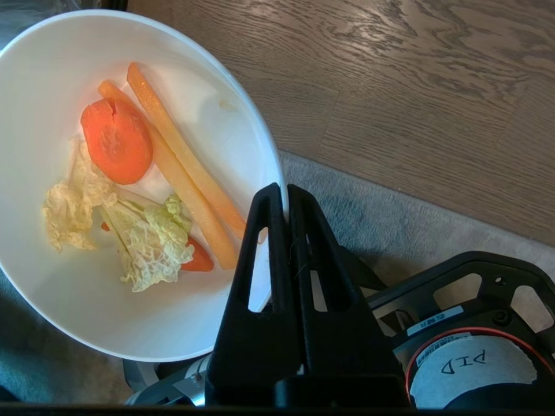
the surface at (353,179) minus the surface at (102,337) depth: 62.2 cm
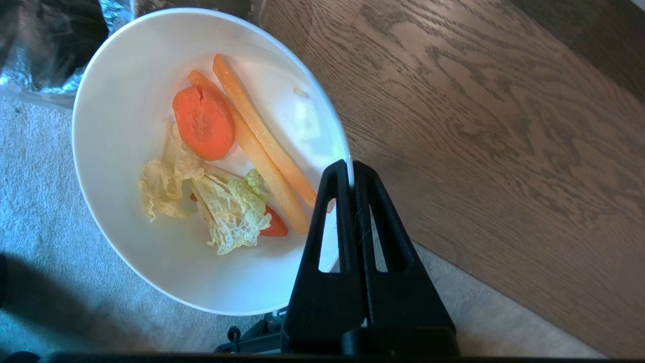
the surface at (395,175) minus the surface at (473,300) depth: -10.9 cm
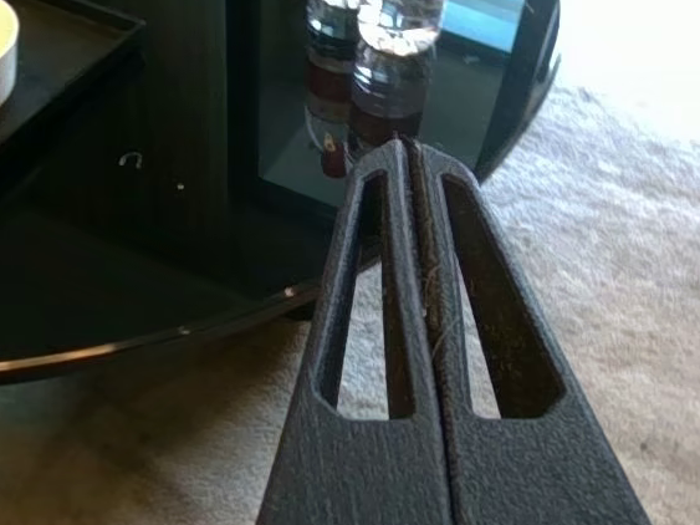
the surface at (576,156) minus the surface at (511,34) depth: 55.9 cm
